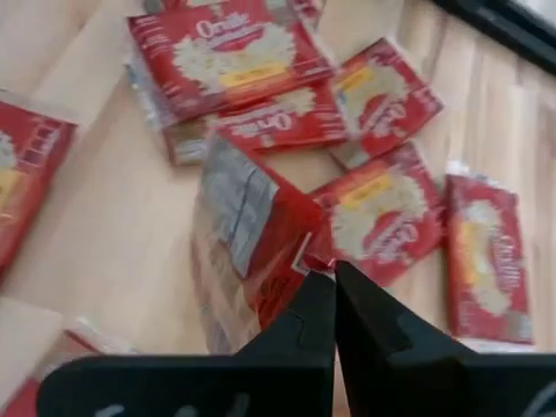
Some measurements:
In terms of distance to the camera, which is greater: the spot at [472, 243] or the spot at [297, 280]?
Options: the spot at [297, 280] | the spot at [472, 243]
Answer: the spot at [472, 243]
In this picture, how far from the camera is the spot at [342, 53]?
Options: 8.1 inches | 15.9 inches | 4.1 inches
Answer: 15.9 inches
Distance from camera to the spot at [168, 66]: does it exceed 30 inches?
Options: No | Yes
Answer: No
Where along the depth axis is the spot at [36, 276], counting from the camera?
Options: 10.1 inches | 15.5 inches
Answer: 10.1 inches
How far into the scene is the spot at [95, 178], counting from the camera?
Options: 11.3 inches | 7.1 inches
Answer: 11.3 inches
